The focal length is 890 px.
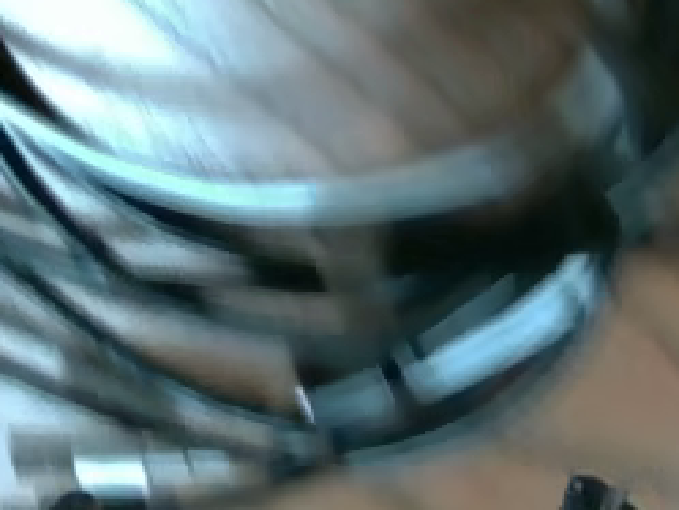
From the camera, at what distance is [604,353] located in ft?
0.542

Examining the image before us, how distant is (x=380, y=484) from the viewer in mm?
189

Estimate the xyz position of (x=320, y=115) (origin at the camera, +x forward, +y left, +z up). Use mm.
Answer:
(144, 3, 23)

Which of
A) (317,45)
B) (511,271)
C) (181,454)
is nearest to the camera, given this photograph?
(317,45)

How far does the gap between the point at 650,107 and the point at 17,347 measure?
126 mm

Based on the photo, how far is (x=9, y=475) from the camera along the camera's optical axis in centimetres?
19.7

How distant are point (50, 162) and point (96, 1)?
0.102 feet

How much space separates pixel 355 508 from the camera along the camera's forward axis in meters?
0.193

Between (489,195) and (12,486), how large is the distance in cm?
12.8

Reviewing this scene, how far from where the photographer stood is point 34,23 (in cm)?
13.8

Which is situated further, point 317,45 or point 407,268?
point 407,268

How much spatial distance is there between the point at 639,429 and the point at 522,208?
56 mm

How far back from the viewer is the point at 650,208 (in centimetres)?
14.8

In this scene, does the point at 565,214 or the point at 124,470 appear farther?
the point at 124,470

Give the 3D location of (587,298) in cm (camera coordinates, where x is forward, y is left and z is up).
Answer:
(15.9, -4.4, -0.8)

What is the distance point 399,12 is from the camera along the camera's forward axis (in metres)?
0.134

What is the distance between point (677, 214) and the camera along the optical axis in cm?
14.8

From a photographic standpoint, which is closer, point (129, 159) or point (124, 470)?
point (129, 159)

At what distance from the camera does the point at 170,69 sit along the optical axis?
0.141 m

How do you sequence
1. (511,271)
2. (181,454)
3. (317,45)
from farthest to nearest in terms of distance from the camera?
(181,454), (511,271), (317,45)

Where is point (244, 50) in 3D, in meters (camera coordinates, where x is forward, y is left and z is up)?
(0.139, 0.015, 0.032)

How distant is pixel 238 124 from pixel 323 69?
0.017m

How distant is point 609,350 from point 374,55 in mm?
71
